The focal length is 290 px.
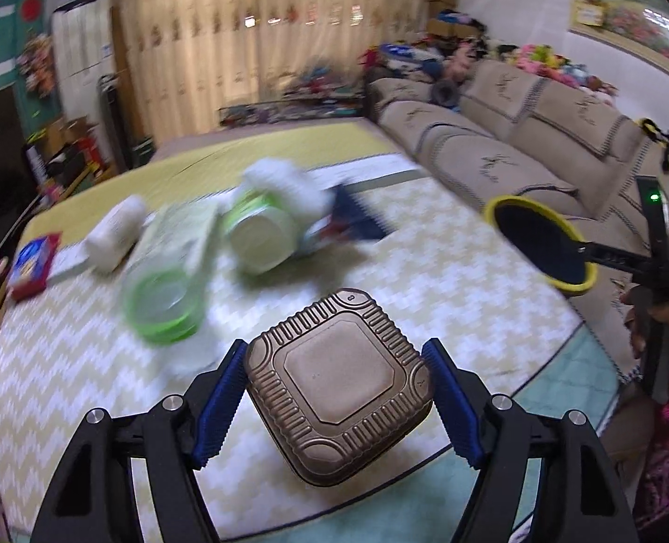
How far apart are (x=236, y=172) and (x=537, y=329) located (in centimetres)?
39.8

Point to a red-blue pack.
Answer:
[33,265]

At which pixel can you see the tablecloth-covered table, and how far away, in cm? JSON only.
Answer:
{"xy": [429, 265], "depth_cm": 25.7}

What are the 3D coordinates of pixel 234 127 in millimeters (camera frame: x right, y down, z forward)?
(-872, -1268, 2194)

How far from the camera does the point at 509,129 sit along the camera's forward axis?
56.37 inches

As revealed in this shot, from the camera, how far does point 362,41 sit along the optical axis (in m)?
2.11

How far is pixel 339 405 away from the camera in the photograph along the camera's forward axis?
0.09 metres

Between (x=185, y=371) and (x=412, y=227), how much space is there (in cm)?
25.2

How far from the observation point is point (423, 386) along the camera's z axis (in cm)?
9.4

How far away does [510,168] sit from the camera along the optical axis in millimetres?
1026

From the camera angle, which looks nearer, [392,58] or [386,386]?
[386,386]

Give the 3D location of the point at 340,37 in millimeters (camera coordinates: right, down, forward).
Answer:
(60, -2233, 2071)

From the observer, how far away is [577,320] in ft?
0.70

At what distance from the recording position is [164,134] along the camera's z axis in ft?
7.32

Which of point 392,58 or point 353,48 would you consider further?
point 353,48

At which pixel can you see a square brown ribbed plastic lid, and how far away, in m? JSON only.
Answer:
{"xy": [338, 393], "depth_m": 0.092}

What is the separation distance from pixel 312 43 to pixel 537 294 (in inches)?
114.11

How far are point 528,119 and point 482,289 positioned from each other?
1.77 meters

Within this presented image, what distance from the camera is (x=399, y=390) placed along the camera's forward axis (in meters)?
0.09

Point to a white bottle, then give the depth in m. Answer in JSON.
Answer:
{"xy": [115, 237], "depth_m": 0.216}

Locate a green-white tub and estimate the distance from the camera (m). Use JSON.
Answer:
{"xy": [261, 241], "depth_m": 0.216}

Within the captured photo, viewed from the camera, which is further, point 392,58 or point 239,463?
point 392,58

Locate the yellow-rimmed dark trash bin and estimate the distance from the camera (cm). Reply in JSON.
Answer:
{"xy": [542, 241], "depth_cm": 48.1}
